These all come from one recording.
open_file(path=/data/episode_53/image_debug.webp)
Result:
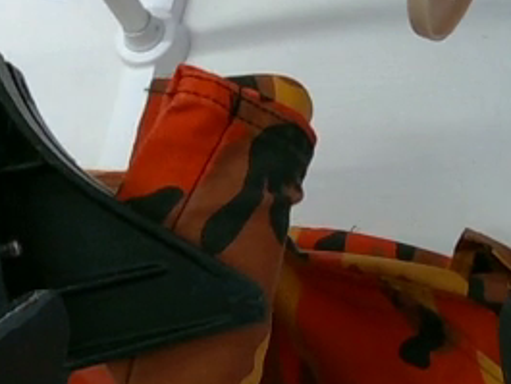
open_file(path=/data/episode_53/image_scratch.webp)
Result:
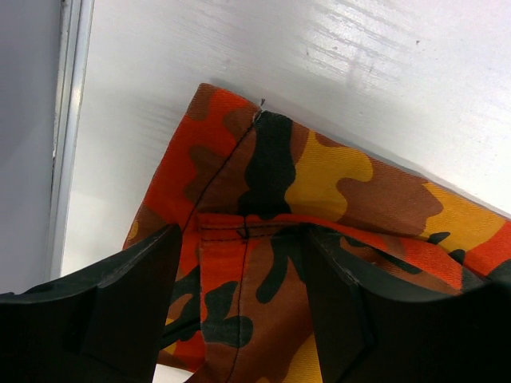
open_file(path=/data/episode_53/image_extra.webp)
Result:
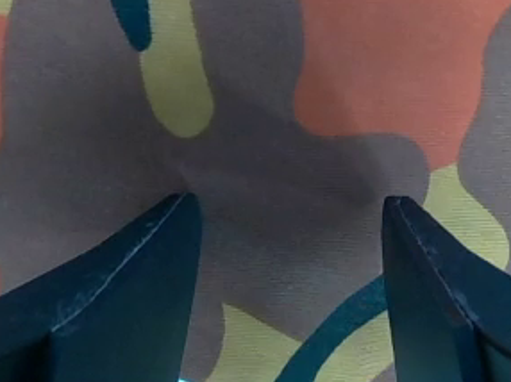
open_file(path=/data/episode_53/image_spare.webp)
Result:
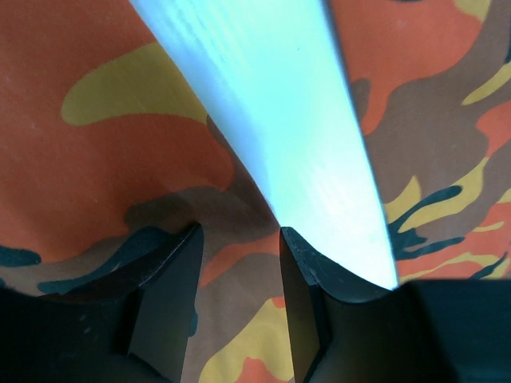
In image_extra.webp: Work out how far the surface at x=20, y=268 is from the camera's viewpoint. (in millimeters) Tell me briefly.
About 149 mm from the camera.
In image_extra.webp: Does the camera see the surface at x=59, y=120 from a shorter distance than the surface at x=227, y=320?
Yes.
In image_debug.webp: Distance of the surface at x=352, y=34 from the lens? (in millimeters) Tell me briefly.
Around 604 mm.
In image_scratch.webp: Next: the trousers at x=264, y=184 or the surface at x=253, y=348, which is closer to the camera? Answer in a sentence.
That would be the trousers at x=264, y=184.
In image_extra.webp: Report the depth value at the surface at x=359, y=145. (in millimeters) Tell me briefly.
Looks like 151 mm.
